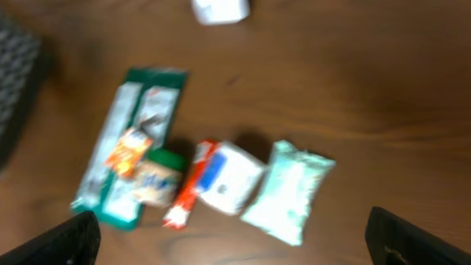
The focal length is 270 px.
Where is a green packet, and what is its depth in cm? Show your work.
Location: (278, 213)
Edges: (269, 234), (304, 151)
Size in pixels = √((304 − 269)² + (234 − 151)²) = 90 px
Real size ≈ 13.4 cm
Distance from the camera = focal length × real size / size in pixels = 270 × 13.4 / 90 = 40.2 cm
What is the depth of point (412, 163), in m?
0.37
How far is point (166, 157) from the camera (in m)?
0.41
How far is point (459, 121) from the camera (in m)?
0.37
